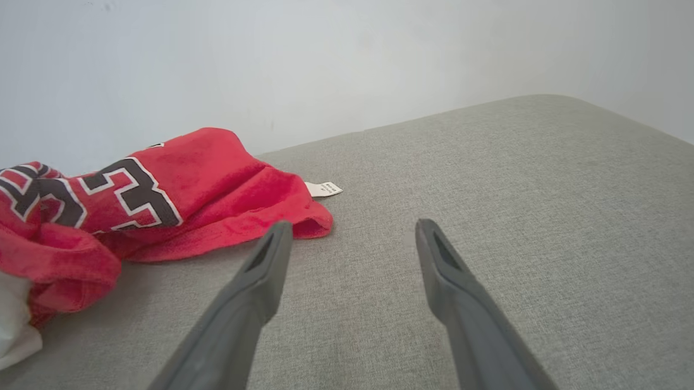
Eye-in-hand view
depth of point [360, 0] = 53.7 centimeters
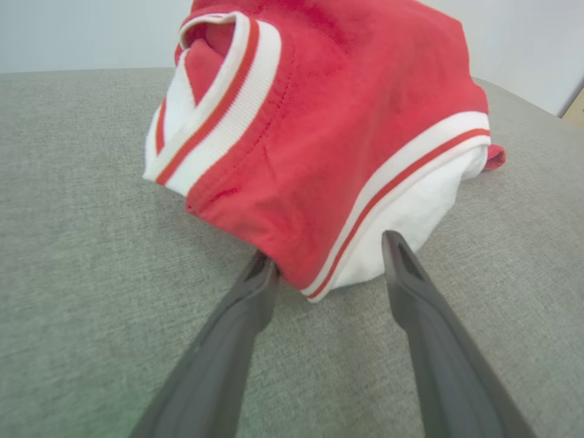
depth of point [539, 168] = 23.7 centimeters
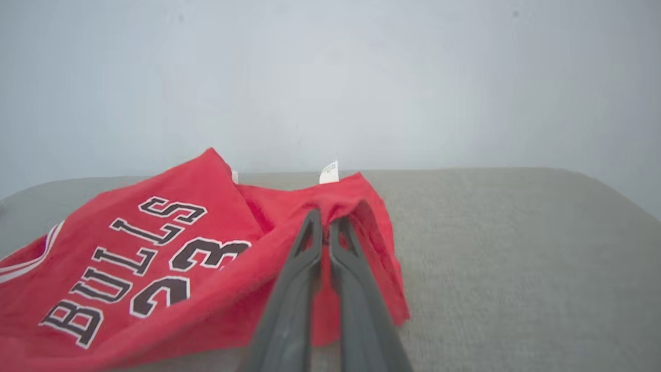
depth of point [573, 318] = 15.8 centimeters
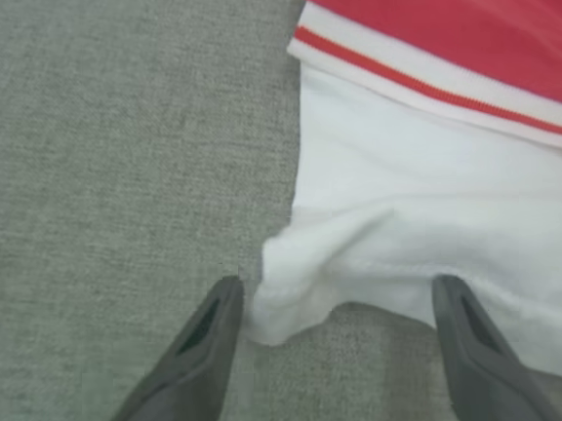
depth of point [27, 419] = 9.8 centimeters
